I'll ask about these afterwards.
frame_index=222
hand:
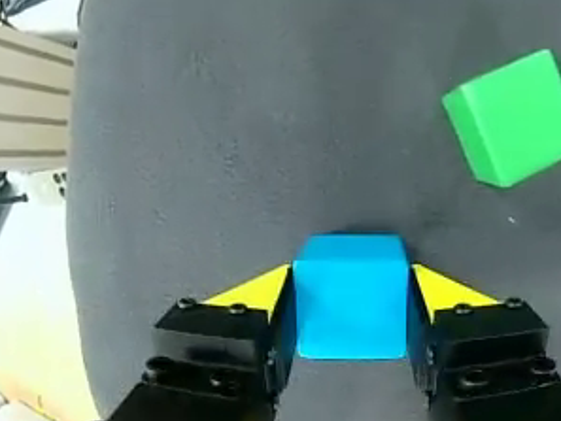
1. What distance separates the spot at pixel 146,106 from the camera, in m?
0.142 m
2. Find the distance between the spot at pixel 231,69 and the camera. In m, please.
0.132 m
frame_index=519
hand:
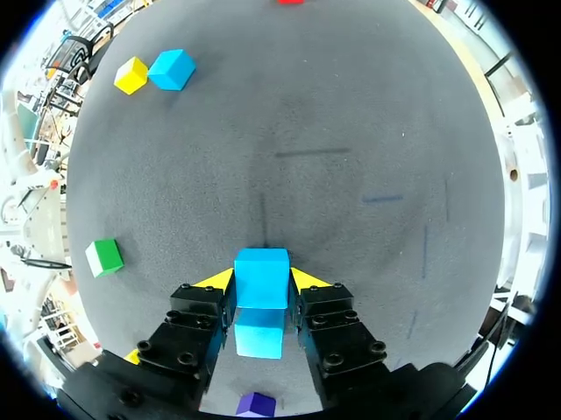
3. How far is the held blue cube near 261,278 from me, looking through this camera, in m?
0.092 m
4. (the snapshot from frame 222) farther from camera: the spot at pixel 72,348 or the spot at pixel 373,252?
The spot at pixel 72,348
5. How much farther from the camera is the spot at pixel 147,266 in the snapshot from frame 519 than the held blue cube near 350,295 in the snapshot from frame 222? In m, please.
0.032 m
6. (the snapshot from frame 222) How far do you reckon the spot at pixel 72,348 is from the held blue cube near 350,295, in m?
1.166 m
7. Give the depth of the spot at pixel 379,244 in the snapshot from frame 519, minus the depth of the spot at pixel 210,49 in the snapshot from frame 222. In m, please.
-0.021 m
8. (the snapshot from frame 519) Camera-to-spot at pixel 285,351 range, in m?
0.117 m
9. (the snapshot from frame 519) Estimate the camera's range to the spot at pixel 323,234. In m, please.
0.117 m
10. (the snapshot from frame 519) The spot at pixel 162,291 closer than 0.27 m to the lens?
Yes
